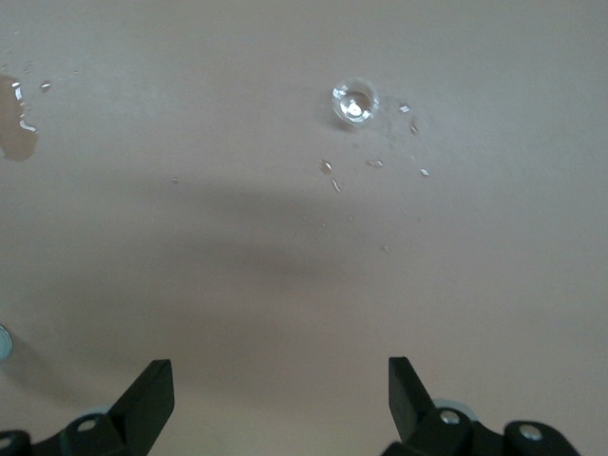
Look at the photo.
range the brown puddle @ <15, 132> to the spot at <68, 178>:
10.5 cm
